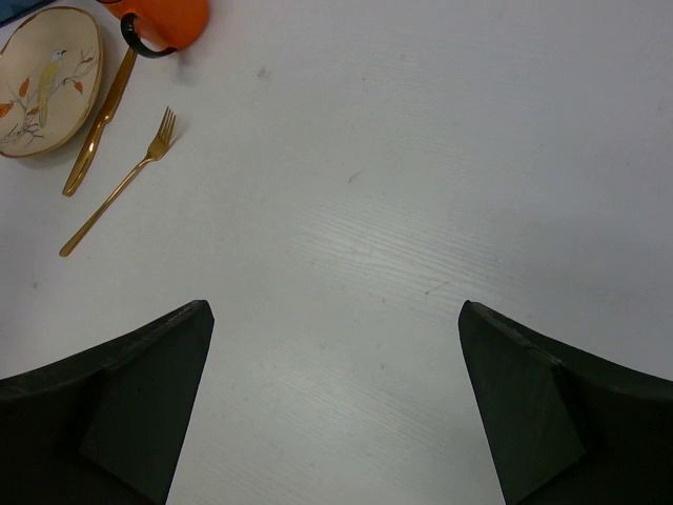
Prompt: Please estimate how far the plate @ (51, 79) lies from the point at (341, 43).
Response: Roughly 38.3 cm.

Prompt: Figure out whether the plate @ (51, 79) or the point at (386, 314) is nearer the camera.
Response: The point at (386, 314).

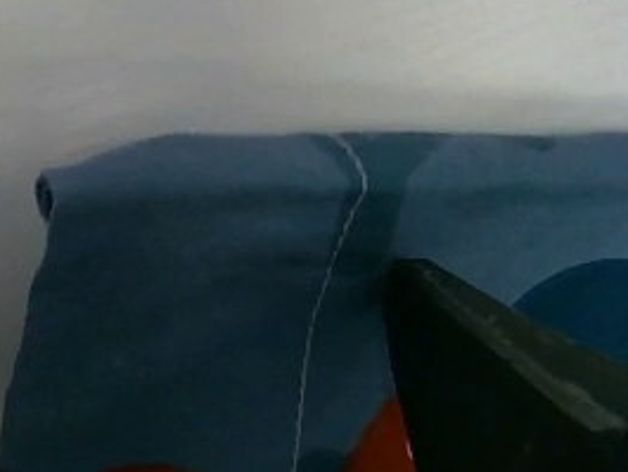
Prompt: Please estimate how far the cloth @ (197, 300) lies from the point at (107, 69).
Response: Roughly 4.2 cm.

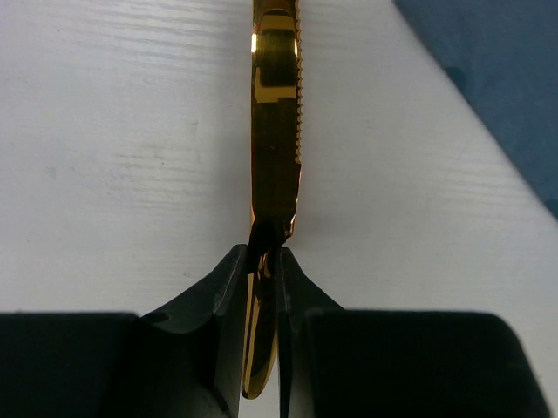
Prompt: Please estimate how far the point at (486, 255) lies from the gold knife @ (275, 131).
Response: Roughly 13.1 cm.

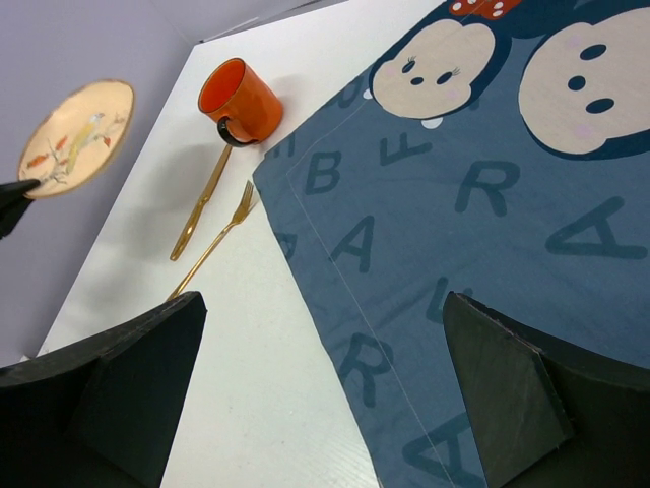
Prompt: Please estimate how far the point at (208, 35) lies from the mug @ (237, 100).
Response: Roughly 44.6 cm.

